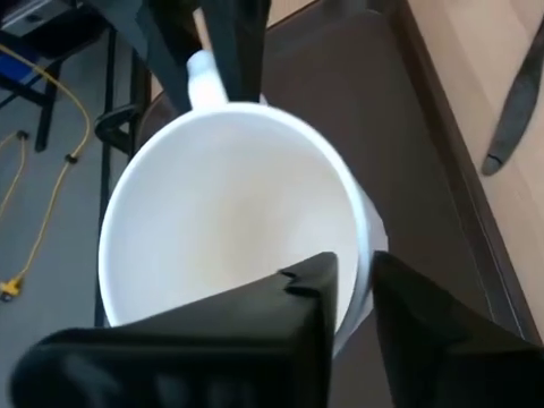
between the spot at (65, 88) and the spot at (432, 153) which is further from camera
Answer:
the spot at (65, 88)
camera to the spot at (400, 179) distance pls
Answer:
302 mm
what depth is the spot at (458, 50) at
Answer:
311 mm
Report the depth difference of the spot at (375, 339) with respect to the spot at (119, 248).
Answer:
141 mm
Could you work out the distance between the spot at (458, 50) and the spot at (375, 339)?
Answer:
258 mm
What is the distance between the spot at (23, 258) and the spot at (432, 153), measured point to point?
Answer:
2476 mm
